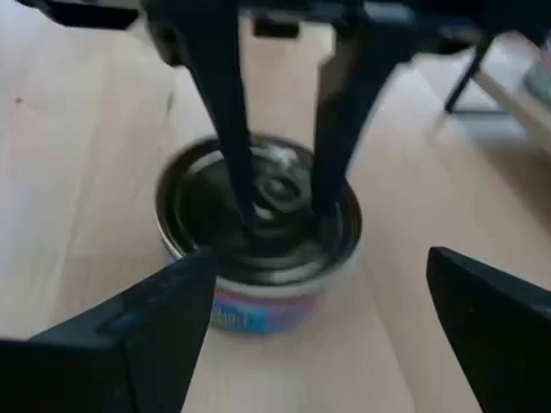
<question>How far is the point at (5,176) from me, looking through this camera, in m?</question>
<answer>0.201 metres.</answer>
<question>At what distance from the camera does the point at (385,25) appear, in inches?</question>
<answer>5.3 inches.</answer>
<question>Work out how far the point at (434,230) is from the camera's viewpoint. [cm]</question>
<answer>23.5 centimetres.</answer>
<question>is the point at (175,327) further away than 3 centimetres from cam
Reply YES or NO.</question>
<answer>YES.</answer>
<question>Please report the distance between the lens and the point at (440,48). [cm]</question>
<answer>15.2 centimetres.</answer>
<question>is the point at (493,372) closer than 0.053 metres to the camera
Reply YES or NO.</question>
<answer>NO.</answer>
